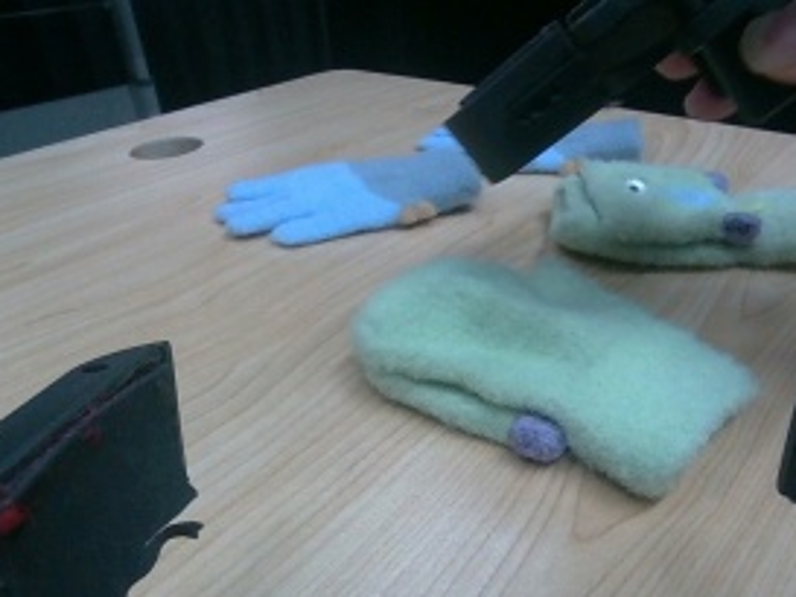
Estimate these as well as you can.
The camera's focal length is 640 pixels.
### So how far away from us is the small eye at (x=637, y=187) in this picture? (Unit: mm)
about 285 millimeters

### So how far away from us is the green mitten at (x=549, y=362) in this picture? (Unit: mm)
about 187 millimeters

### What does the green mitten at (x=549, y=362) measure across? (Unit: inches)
about 4.2 inches

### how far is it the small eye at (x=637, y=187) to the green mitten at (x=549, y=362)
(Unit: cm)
about 13.8 centimeters

